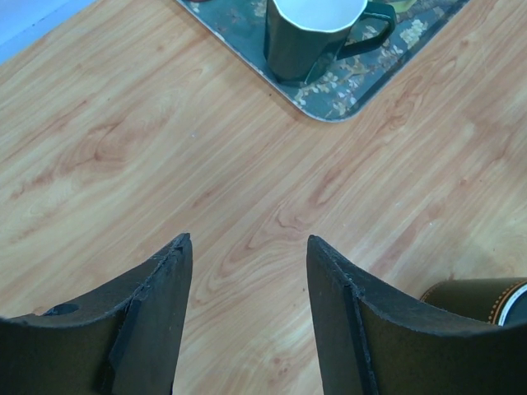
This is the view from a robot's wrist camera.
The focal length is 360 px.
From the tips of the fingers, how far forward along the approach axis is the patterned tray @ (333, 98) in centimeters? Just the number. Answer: 26
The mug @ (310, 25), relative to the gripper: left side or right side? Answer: right
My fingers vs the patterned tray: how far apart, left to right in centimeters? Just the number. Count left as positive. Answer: -9
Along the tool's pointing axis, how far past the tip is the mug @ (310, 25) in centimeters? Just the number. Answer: 21
